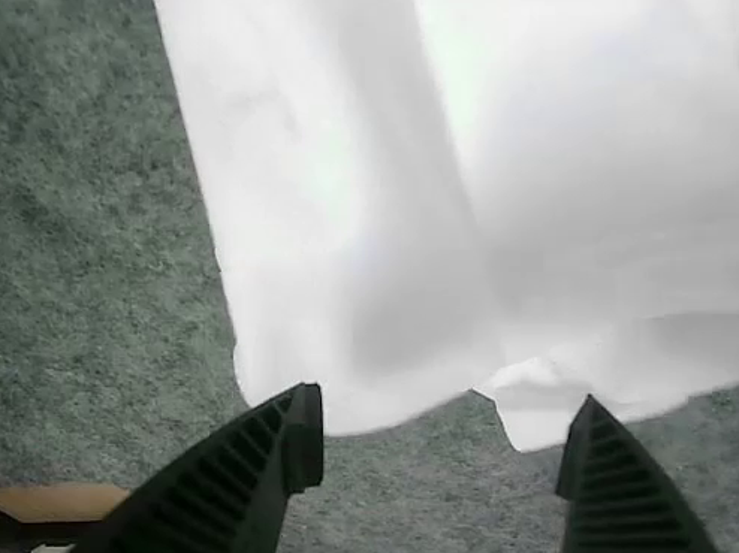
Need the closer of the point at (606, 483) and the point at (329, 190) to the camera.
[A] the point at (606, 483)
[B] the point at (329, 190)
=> [A] the point at (606, 483)
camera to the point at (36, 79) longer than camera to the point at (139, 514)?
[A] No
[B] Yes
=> [B] Yes
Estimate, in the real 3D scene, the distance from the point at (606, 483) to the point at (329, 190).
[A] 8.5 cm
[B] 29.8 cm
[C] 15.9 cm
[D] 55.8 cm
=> [A] 8.5 cm
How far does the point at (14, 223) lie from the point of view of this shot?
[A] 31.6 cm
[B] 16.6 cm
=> [B] 16.6 cm
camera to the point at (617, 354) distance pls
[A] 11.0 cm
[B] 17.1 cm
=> [B] 17.1 cm
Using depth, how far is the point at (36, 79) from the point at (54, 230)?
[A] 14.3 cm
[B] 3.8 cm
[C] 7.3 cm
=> [B] 3.8 cm
